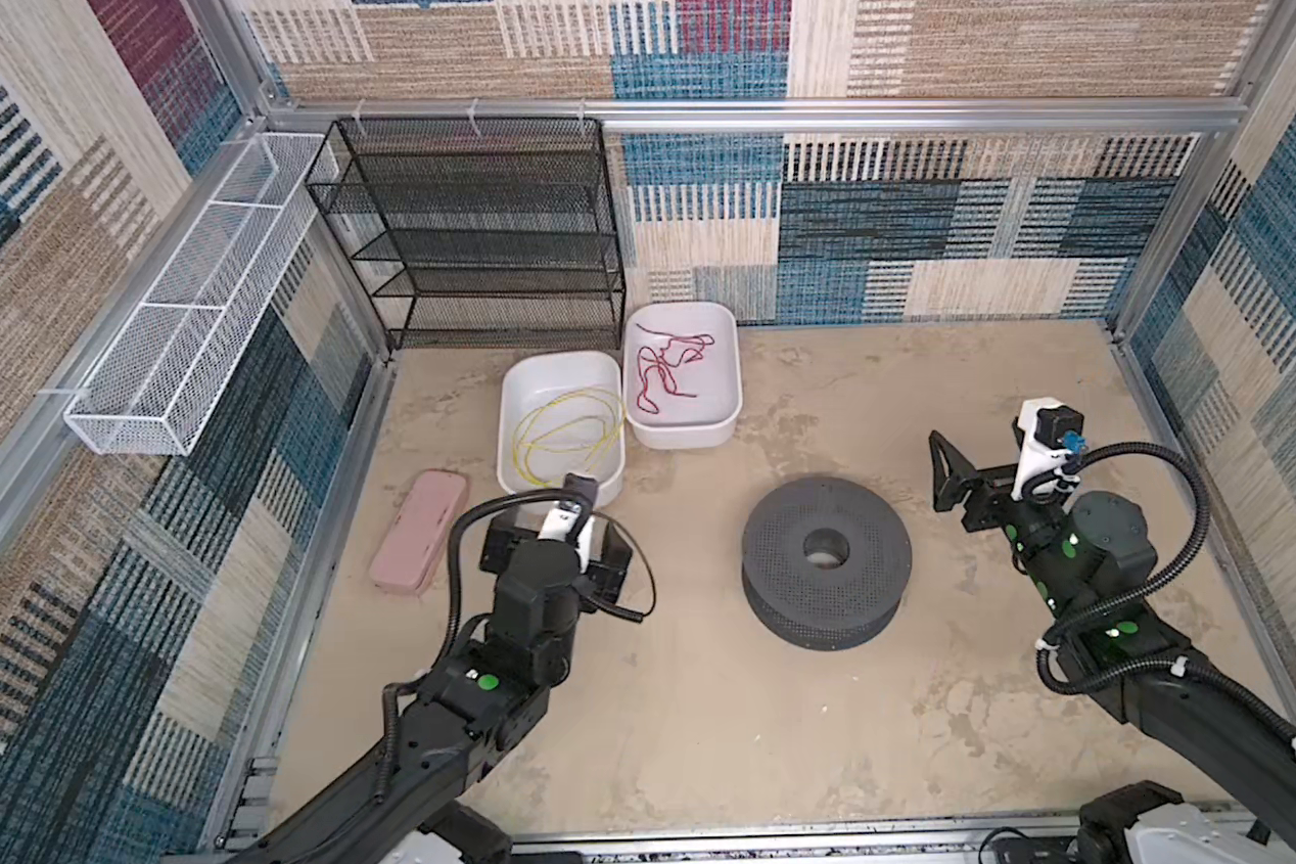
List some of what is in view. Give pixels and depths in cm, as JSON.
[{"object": "black wire mesh shelf", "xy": [463, 232], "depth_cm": 112.2}, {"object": "pink eraser block", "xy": [429, 509], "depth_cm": 99.7}]
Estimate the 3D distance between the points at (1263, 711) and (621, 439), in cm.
72.5
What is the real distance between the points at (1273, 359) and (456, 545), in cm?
96.2
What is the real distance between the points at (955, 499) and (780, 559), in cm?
24.5
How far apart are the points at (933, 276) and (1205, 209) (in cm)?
37.6
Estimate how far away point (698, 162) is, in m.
1.056
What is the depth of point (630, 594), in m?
0.944
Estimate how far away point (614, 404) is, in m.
1.061
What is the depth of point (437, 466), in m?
1.078
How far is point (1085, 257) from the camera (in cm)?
120.6
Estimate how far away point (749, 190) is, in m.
1.093
